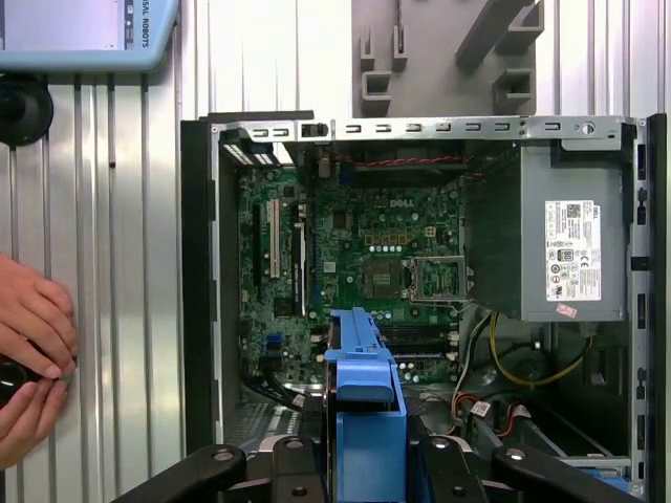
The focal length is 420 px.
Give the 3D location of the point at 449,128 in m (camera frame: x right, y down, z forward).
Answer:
(0.085, -0.095, 0.305)

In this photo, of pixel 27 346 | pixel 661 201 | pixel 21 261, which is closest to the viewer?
pixel 661 201

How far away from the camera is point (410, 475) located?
12.4cm

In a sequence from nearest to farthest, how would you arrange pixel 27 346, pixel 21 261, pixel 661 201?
pixel 661 201, pixel 27 346, pixel 21 261

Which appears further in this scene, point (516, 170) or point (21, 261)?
point (21, 261)

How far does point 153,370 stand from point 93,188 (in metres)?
0.228

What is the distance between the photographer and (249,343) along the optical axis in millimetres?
465

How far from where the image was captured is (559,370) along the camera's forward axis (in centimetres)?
45.3

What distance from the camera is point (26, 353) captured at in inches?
17.37

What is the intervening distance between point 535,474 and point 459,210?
392mm

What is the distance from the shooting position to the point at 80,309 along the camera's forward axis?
1.612 ft

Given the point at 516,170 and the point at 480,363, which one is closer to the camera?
the point at 516,170

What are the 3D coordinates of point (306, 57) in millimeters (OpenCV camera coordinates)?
(-31, -233, 480)

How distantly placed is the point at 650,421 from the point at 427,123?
0.281m

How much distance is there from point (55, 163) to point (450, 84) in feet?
1.549

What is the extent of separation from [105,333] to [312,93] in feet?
1.228

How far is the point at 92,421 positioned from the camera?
1.615 feet

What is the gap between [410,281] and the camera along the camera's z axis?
1.519ft

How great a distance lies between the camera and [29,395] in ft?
1.439

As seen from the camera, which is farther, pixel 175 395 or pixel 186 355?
pixel 175 395

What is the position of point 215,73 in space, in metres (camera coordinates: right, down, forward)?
(-0.138, -0.215, 0.483)

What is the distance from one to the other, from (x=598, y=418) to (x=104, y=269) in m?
0.539

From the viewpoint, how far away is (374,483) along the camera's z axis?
0.406 ft
